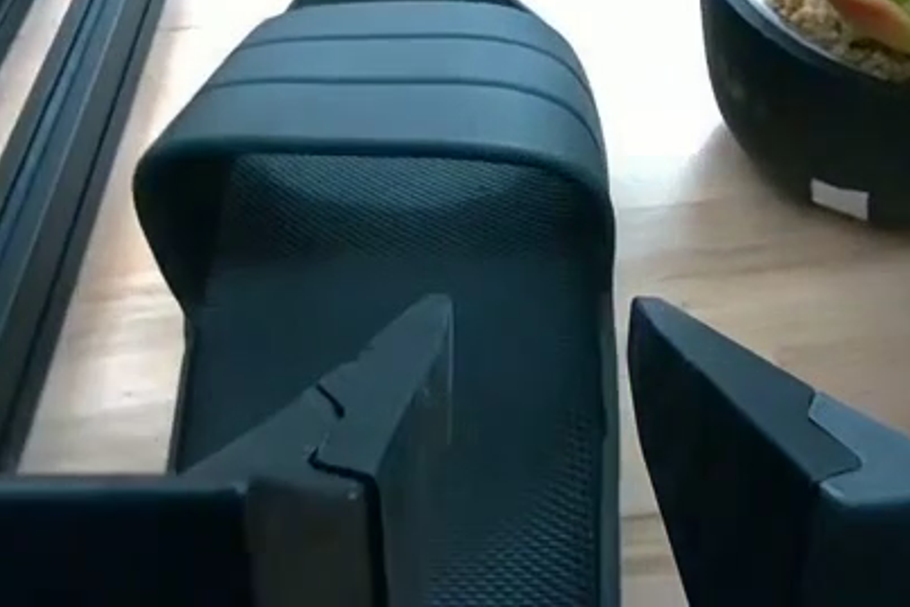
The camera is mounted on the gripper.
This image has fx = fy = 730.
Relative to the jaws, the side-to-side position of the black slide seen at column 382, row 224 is 3.4 centimeters to the left.
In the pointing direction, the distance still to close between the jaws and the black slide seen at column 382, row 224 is 5.7 centimeters.
